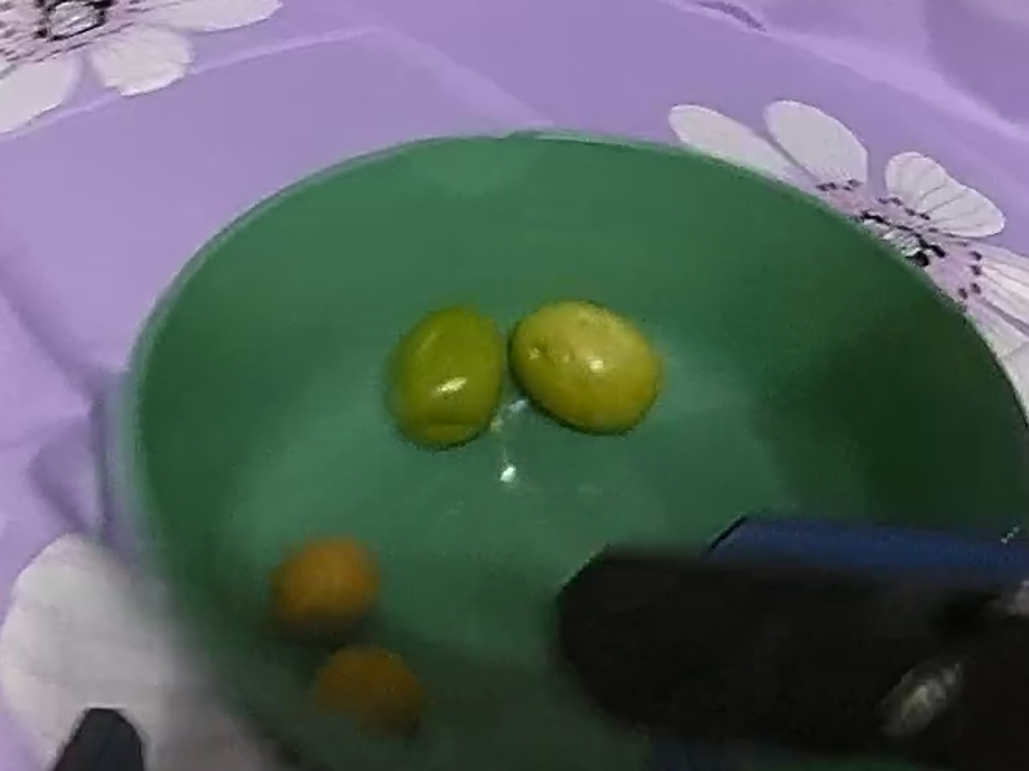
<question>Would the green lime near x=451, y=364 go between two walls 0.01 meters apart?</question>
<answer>No</answer>
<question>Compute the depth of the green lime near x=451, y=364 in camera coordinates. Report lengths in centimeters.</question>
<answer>27.6 centimeters</answer>
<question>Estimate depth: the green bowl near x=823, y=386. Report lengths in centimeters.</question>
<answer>26.3 centimeters</answer>
